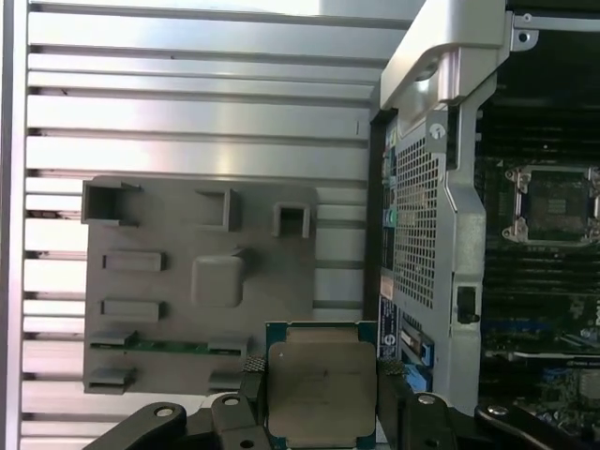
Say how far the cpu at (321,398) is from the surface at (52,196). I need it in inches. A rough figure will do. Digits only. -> 14
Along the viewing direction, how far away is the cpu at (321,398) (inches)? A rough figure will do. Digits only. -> 6
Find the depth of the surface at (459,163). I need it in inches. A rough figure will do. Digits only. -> 8
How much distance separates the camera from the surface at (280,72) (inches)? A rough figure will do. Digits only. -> 14
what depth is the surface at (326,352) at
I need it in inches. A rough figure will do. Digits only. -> 6
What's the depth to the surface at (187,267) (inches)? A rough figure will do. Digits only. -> 14
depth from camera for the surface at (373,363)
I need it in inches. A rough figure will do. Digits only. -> 6
